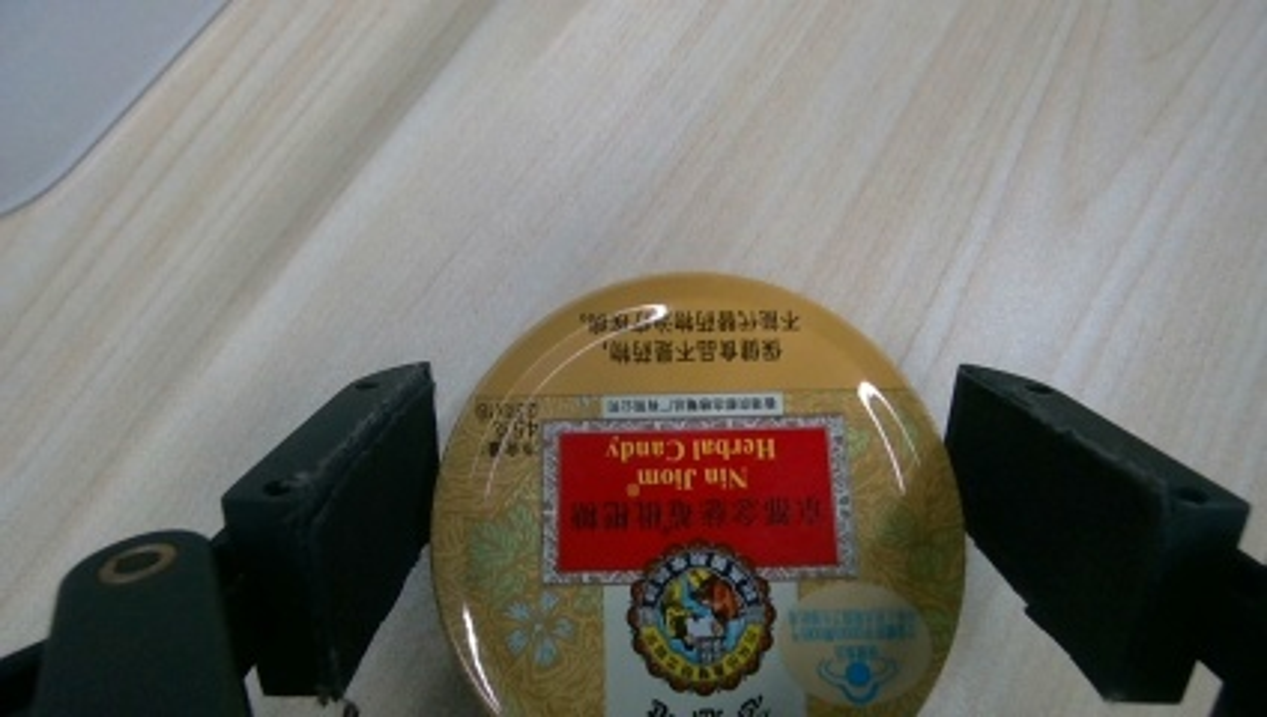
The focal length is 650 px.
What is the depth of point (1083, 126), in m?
0.129
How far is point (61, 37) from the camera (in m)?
0.129
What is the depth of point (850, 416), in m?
0.089
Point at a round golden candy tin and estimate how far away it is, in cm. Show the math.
Position in the image: (697, 527)
Endpoints: (437, 495), (957, 495)
Apparent span = 957 - 437 = 520 px
Actual span: about 6.8 cm
Depth = focal length * actual span / apparent span = 650 * 6.8 / 520 = 8.5 cm
